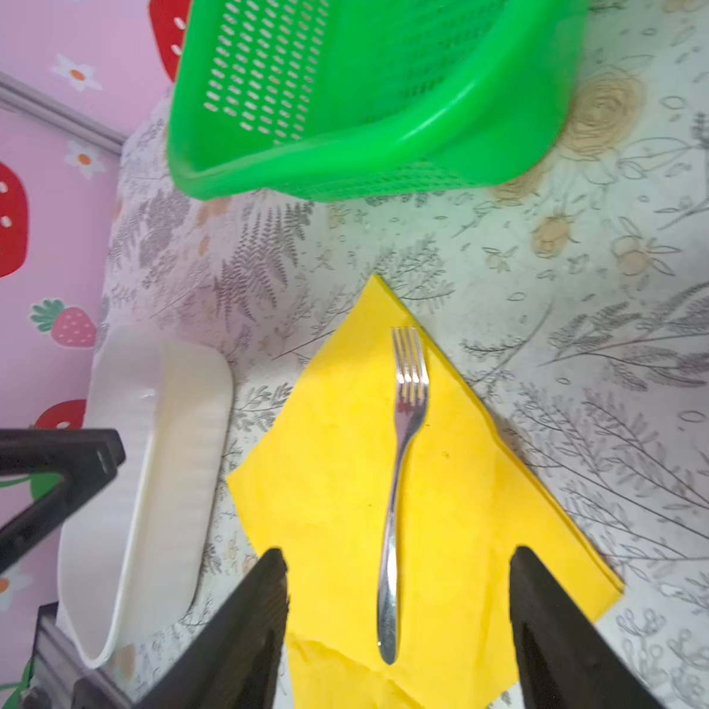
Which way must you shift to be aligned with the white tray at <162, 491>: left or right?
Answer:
Left
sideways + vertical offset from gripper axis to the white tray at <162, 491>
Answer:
Left: 0.171 m, down: 0.135 m
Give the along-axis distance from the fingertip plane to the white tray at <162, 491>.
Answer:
Roughly 0.157 m
